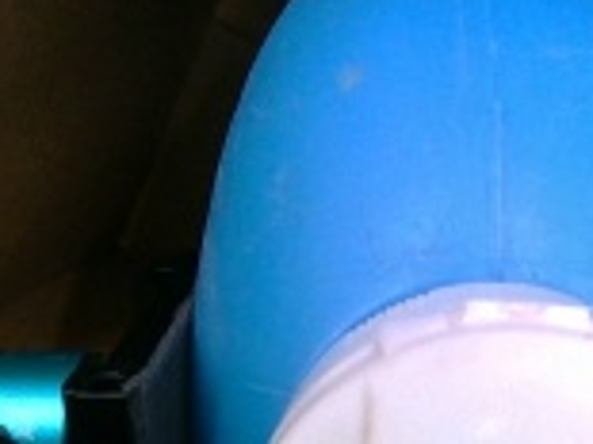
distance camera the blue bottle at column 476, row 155 74 millimeters
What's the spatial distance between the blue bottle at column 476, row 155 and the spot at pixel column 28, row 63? 83 millimeters
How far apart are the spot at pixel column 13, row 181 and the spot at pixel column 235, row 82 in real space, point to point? 103 millimeters
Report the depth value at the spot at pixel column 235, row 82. 240 millimeters
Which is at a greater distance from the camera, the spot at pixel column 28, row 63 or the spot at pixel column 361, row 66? the spot at pixel column 28, row 63
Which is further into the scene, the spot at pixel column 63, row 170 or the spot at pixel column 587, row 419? the spot at pixel column 63, row 170
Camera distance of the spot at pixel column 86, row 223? 206 millimeters
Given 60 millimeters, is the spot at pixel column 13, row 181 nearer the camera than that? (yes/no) no
